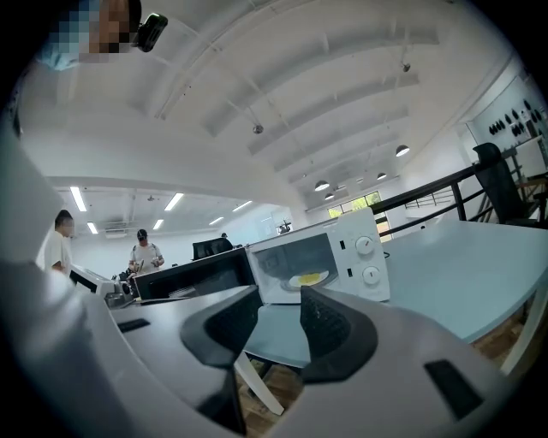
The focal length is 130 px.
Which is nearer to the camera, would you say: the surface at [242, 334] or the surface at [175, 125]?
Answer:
The surface at [242, 334]
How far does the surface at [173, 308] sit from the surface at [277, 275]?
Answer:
0.582 metres
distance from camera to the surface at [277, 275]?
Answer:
0.588 metres
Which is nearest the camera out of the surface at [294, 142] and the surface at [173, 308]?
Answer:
The surface at [173, 308]
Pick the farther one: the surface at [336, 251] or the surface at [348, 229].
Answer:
The surface at [336, 251]
